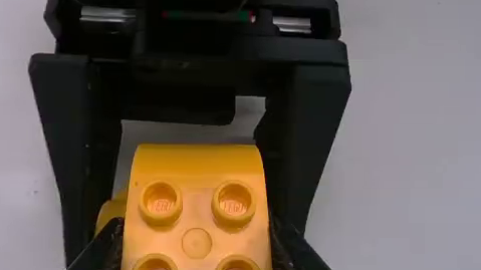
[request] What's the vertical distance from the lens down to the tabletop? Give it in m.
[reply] 0.155
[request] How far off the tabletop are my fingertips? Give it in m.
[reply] 0.063
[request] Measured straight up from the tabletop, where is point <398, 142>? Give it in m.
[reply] 0.000
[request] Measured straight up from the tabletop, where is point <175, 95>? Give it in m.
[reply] 0.042
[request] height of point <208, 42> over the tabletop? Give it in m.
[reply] 0.078
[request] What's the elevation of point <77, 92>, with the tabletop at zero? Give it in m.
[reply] 0.069
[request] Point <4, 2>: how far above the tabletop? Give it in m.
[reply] 0.000
